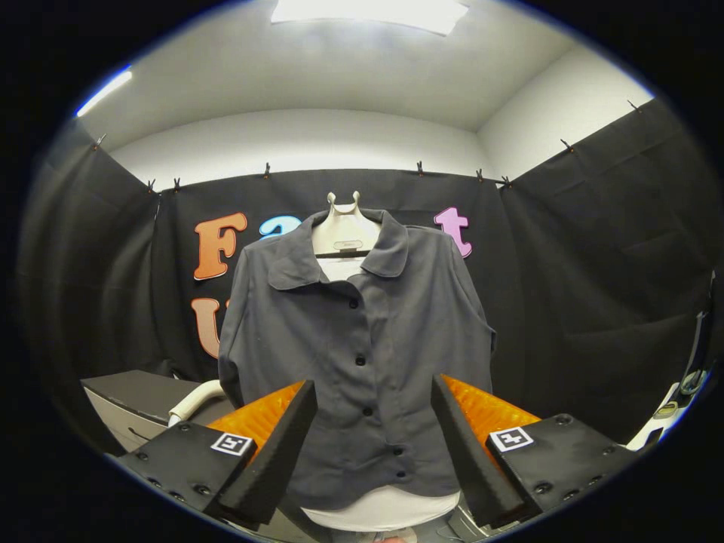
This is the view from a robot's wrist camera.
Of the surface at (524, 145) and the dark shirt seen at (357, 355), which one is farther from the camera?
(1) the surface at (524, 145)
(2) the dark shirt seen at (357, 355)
1
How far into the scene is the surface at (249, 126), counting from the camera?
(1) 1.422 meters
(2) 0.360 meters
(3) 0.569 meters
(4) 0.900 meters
1
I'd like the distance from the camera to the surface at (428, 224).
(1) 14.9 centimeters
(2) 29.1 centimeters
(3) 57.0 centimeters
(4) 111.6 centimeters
4
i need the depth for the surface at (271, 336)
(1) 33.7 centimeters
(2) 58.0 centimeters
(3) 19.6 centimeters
1
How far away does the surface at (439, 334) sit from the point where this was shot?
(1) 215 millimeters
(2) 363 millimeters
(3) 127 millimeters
2
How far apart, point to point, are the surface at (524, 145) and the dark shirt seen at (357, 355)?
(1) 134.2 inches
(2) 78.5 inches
2
